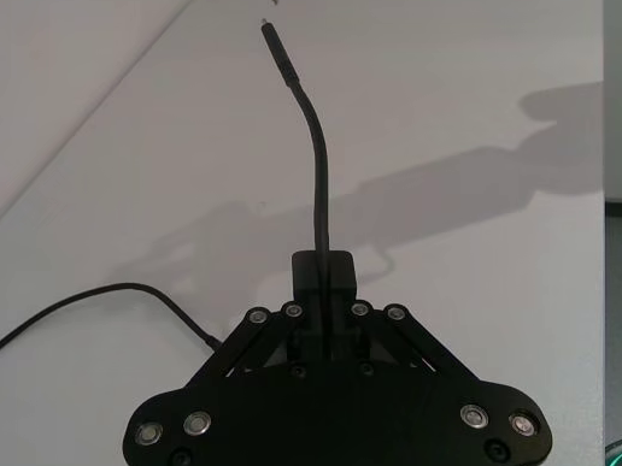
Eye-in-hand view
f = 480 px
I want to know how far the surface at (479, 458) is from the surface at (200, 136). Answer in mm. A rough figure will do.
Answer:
My estimate is 421 mm.
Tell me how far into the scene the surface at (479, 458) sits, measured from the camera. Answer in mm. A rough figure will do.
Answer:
96 mm or so.
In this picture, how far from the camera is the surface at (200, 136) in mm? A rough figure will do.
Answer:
466 mm, roughly.
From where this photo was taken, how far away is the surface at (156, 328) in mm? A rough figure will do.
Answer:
It's about 320 mm away.
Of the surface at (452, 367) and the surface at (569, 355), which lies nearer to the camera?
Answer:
The surface at (452, 367) is closer to the camera.
